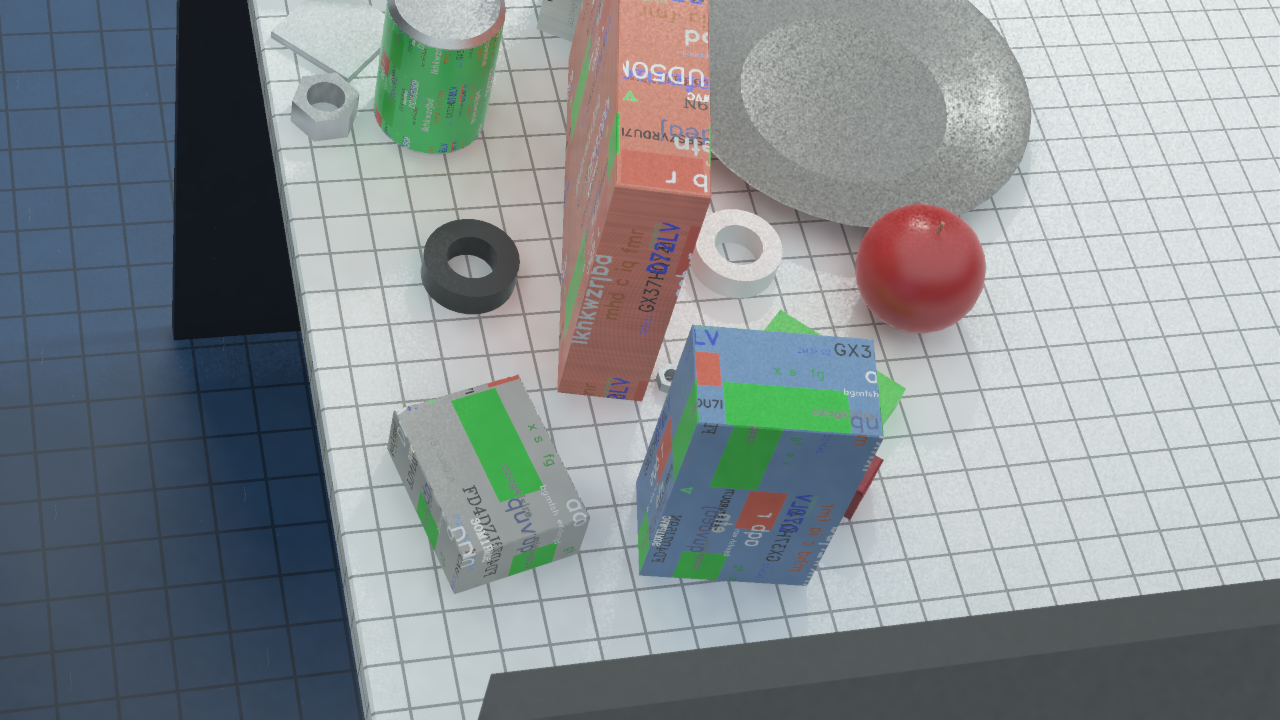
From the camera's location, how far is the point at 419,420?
1.257 metres

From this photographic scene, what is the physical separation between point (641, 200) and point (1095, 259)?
0.429 meters

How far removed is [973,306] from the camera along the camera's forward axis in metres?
1.389

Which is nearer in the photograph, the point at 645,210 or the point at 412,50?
the point at 645,210

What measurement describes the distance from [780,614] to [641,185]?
0.910 feet

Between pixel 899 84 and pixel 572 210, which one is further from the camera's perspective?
pixel 899 84

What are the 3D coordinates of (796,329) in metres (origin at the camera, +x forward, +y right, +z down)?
(1.374, 0.099, -0.019)

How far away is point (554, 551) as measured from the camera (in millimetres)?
1259

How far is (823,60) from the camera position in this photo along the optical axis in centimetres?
153.1

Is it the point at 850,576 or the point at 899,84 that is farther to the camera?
the point at 899,84

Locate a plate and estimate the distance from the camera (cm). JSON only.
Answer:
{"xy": [865, 104], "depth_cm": 151.5}

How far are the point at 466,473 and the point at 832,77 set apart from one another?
1.473 feet

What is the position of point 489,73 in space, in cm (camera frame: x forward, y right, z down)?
(138.2, -9.5, -18.1)

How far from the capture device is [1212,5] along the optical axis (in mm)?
1643

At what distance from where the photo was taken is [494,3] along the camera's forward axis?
4.459 feet

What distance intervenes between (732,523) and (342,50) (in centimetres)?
44.8

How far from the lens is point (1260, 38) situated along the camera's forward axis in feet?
5.355

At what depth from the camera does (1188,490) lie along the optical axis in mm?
1385

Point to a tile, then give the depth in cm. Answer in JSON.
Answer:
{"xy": [333, 34], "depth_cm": 145.8}
